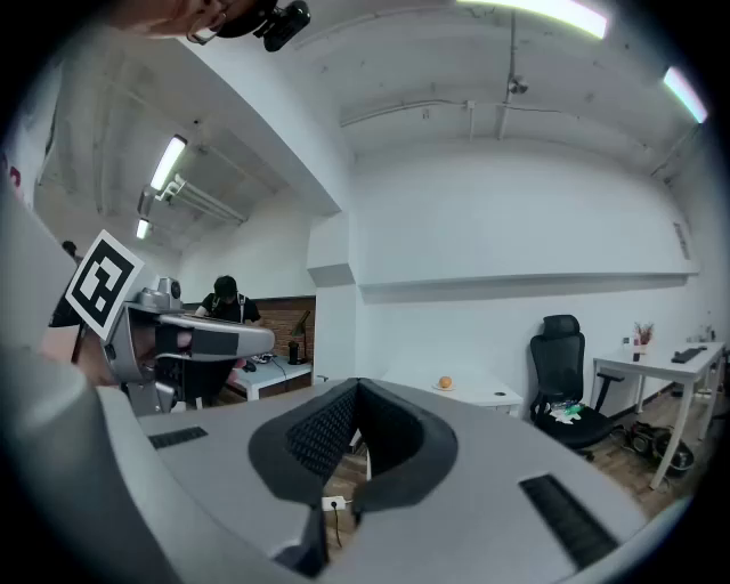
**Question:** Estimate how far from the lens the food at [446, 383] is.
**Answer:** 88.1 centimeters

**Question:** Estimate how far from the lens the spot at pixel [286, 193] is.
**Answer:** 205.8 centimeters

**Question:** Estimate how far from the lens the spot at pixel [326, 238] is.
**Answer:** 140.9 centimeters

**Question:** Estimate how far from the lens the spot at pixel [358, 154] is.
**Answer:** 174.4 centimeters

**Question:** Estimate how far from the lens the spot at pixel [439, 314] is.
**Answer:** 131.2 centimeters

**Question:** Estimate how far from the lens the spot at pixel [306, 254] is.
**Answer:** 171.3 centimeters

